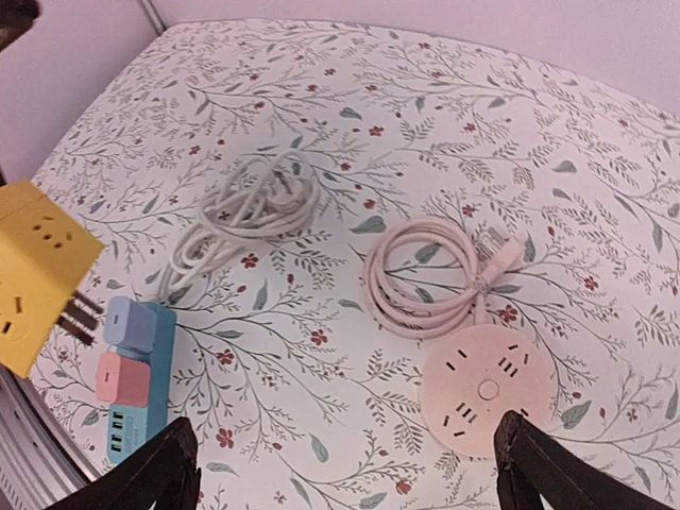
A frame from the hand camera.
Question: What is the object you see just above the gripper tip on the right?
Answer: It is a round pink power socket with slots for plugs.

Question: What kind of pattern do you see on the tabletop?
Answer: It has a botanical pattern of thin vines, grey-green leaves and small red flowers.

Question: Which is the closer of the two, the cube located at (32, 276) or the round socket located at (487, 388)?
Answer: cube

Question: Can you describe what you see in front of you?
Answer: I see a table with a pale, patterned surface holding a coiled white cord, a coiled pink cord attached to a round pink socket, and a blue block with a pink section. A yellow block with metal prongs is at the left edge, and the dark tips of my gripper show along the bottom.

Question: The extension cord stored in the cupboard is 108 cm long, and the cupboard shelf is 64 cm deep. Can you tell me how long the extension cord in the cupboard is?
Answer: 108 cm

